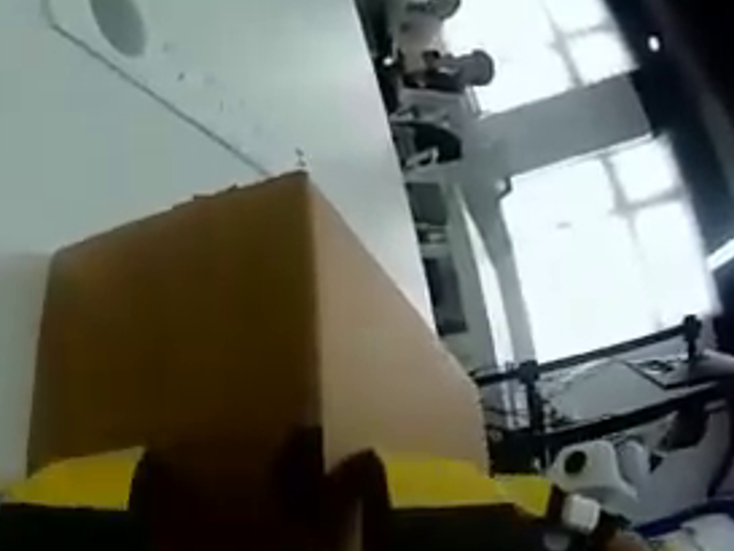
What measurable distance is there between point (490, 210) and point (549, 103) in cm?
121.0

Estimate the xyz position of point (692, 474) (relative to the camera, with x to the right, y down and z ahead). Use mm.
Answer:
(2891, 1758, 4134)

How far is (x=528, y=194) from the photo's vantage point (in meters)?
4.946

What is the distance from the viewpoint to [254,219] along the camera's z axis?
5.17 inches

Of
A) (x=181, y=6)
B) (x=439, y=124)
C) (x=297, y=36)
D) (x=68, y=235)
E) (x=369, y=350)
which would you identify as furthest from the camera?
(x=439, y=124)

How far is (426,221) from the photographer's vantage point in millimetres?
2514

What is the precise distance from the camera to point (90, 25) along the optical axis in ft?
0.659

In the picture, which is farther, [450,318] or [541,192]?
[541,192]

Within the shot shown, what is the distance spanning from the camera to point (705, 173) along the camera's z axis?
4.359 m

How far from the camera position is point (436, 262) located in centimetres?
259.9

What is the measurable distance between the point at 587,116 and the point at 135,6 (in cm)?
533.9

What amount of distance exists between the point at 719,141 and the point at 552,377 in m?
3.573

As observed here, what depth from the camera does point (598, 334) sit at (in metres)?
4.640

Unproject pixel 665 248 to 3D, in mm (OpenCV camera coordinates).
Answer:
(2722, -160, 4630)

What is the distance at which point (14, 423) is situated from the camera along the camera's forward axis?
133 millimetres

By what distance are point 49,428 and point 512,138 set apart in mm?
5272

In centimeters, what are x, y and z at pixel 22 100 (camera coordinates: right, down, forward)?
(-11.5, -5.8, 15.9)

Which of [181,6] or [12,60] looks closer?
[12,60]

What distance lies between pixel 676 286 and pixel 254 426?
5269 millimetres

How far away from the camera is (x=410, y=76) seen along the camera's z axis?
2.979m

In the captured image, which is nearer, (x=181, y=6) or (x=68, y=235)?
(x=68, y=235)

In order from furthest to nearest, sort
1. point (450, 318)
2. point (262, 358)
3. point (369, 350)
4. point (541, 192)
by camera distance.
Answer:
point (541, 192)
point (450, 318)
point (369, 350)
point (262, 358)

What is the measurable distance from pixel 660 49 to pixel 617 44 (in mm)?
583
